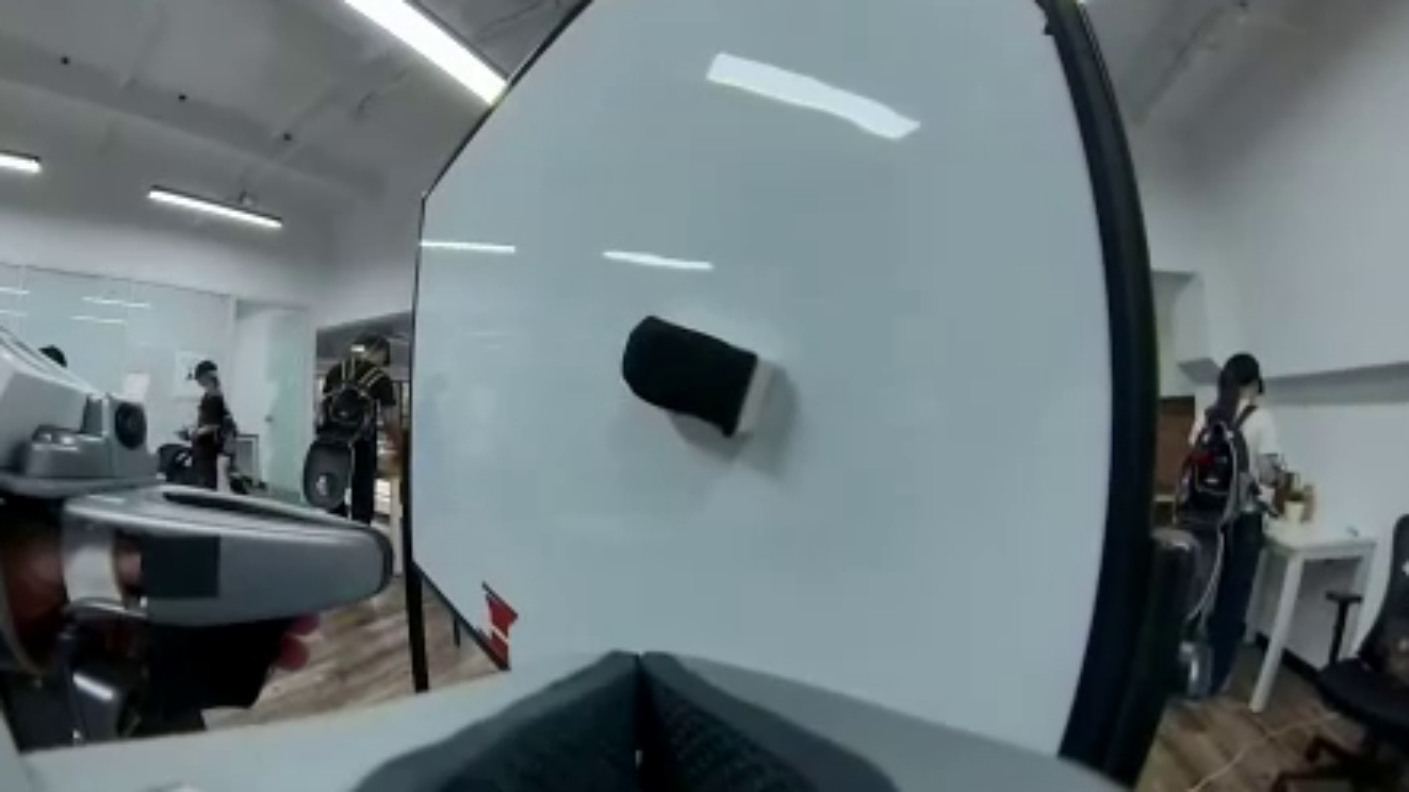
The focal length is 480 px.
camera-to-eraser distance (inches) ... 12.4
